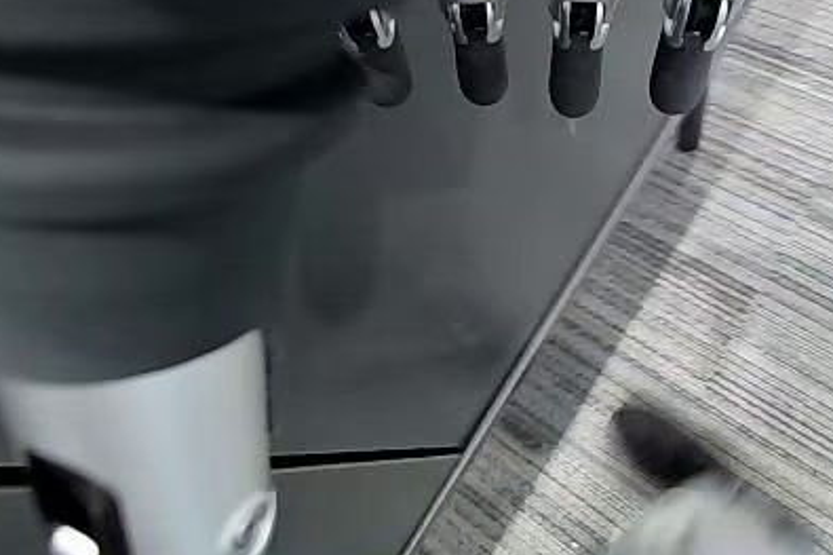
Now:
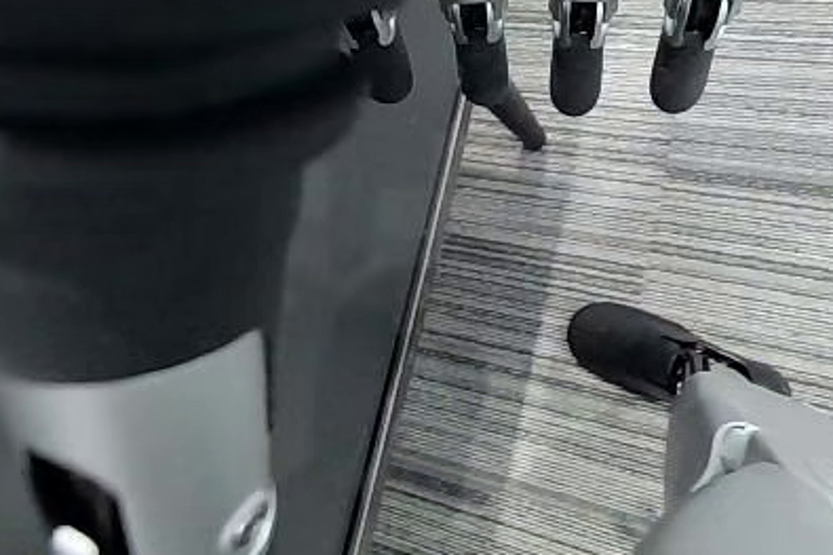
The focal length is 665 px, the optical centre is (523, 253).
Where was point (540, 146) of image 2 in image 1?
[691, 149]
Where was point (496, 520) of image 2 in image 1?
[538, 472]
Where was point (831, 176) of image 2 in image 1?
out of view
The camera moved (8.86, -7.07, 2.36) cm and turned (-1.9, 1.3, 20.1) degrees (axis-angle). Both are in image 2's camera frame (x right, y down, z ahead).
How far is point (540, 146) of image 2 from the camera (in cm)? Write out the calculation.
In image 1: (691, 149)
Lens distortion: small
Without the rotation = (691, 149) rotated by (1.9, -1.3, -20.1) degrees = (627, 78)
Parallax in x = 627 - 540 = 87 px
Pixels from centre = 627 - 523 = 104 px
Depth = (focal length * move right - pixels from centre * move ahead) / parallax = (665 * 8.86 - 104 * 2.36) / 87 = (5891.9 - 245.44) / 87 = 5646.46 / 87 = 64.9 cm
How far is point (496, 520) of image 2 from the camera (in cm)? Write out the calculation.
In image 1: (538, 472)
Lens distortion: small
Without the rotation = (538, 472) rotated by (1.9, -1.3, -20.1) degrees = (593, 432)
Parallax in x = 593 - 496 = 97 px
Pixels from centre = 593 - 523 = 70 px
Depth = (focal length * move right - pixels from centre * move ahead) / parallax = (665 * 8.86 - 70 * 2.36) / 97 = (5891.9 - 165.2) / 97 = 5726.7 / 97 = 59.0 cm
